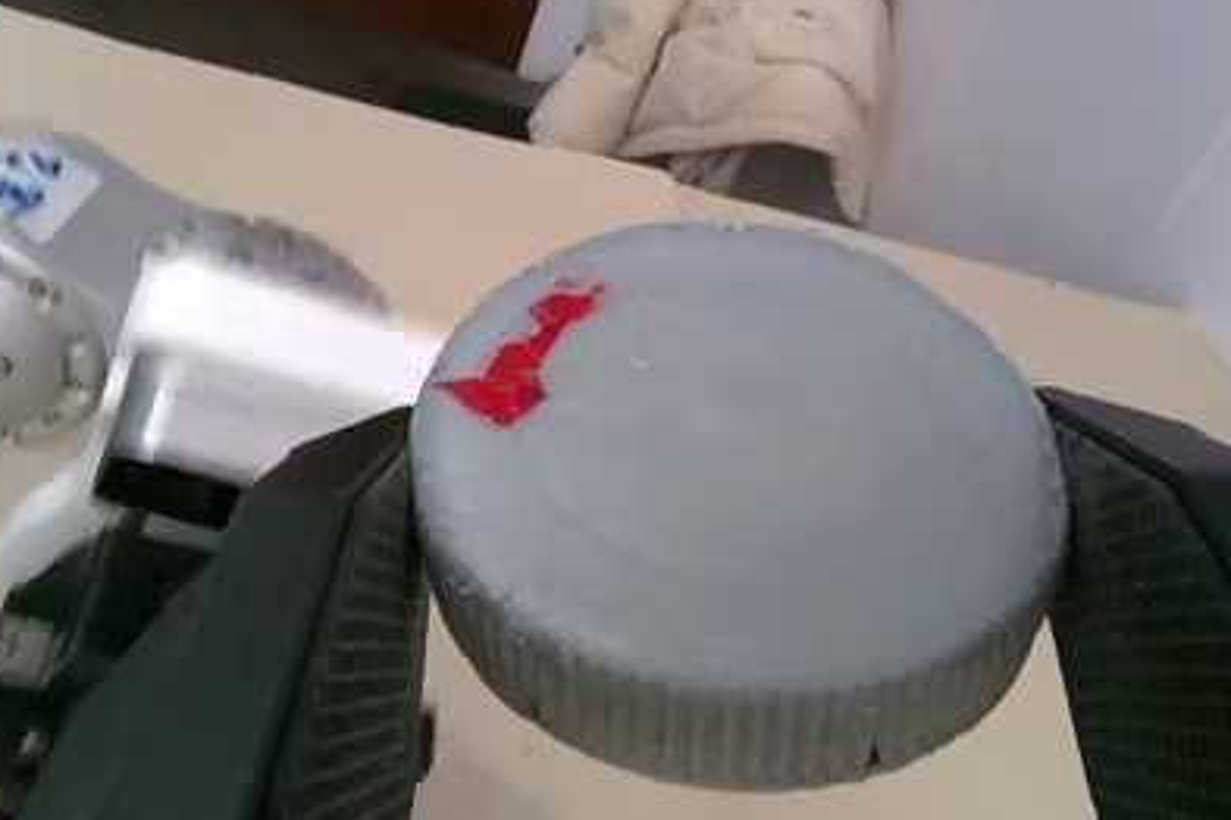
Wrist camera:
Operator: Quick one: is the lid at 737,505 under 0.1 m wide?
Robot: Yes
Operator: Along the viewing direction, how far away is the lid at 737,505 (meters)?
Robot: 0.087 m
